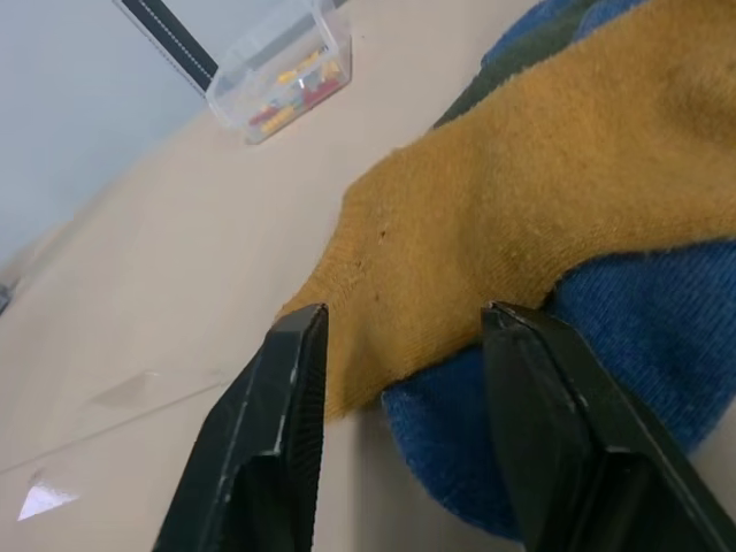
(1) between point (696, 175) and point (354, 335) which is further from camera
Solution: Point (354, 335).
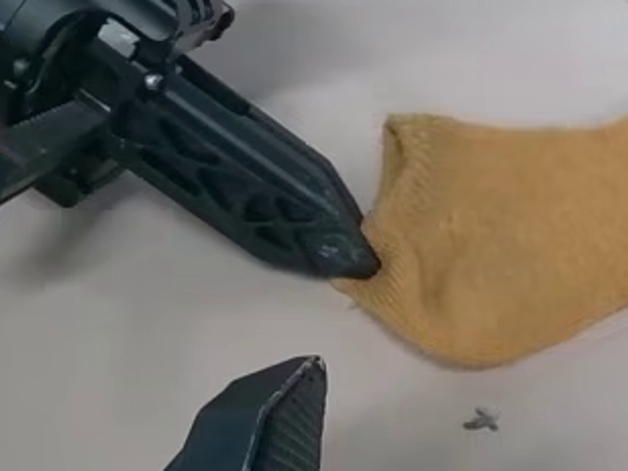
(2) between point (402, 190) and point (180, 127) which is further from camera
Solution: Point (402, 190).
